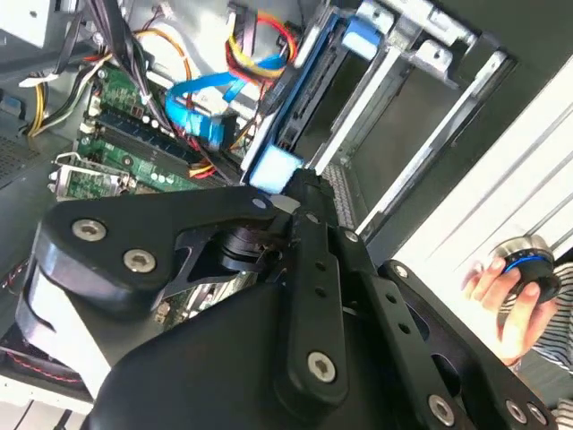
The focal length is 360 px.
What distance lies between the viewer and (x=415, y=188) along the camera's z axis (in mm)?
191

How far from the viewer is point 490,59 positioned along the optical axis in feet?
0.529

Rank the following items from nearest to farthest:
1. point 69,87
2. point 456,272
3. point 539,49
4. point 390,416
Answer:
point 390,416
point 539,49
point 69,87
point 456,272

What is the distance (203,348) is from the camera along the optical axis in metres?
0.064

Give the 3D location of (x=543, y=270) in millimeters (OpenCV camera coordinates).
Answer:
(285, 63, 388)

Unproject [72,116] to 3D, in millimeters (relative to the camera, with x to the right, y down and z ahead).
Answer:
(-210, -96, 347)

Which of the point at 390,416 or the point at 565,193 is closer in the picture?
the point at 390,416

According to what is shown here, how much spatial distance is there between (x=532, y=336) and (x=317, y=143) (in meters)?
0.394

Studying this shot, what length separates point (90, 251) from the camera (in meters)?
0.066

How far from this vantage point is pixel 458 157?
18.0 cm

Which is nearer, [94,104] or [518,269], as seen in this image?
[94,104]

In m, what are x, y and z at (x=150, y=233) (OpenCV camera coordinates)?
(-0.030, 0.004, 0.079)

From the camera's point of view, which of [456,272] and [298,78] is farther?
[456,272]

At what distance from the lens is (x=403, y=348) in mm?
76

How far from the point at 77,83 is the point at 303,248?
1.061 ft

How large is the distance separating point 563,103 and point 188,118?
1.185ft

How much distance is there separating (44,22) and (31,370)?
287 millimetres

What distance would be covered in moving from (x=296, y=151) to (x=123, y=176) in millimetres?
237

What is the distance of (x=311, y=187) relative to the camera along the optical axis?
15.0 centimetres

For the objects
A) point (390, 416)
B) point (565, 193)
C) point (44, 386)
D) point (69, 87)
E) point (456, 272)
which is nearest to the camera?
point (390, 416)

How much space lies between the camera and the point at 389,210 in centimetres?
20.3

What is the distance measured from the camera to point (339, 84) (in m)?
0.185

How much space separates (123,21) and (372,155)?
21.1cm
